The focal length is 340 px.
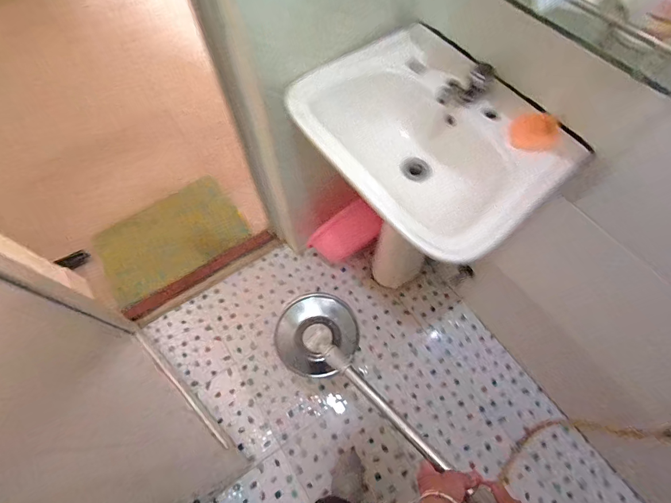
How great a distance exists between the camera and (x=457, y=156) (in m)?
0.699

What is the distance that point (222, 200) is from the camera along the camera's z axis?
4.725ft

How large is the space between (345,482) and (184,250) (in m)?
0.999

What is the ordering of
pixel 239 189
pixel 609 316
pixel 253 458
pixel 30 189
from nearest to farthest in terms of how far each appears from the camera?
pixel 609 316 < pixel 253 458 < pixel 239 189 < pixel 30 189

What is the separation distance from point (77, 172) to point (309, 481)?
177.6cm

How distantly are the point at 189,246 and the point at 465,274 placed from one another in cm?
104.6

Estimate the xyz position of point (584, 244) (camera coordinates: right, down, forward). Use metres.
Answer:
(0.524, -0.014, 0.717)

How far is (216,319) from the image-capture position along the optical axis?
4.079 ft

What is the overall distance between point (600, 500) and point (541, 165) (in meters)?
1.079

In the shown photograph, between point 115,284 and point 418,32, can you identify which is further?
point 115,284

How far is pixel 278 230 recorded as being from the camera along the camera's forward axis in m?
1.288

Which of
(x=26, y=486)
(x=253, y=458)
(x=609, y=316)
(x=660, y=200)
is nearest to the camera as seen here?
(x=26, y=486)

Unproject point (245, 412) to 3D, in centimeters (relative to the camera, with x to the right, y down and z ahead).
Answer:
(-29.6, 52.8, 111.7)

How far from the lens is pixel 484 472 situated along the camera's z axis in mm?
1046

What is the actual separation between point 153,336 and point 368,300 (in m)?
0.779

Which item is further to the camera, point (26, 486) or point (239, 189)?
point (239, 189)

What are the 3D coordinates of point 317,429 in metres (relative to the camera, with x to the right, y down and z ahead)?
(-0.058, 0.568, 1.090)

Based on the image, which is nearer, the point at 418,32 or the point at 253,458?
the point at 418,32

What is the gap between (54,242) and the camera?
1.587 m

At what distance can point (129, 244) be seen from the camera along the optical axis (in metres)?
1.354

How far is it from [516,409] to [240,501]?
90.9 cm

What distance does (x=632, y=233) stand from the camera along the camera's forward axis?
2.131 feet

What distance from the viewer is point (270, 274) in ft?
4.286
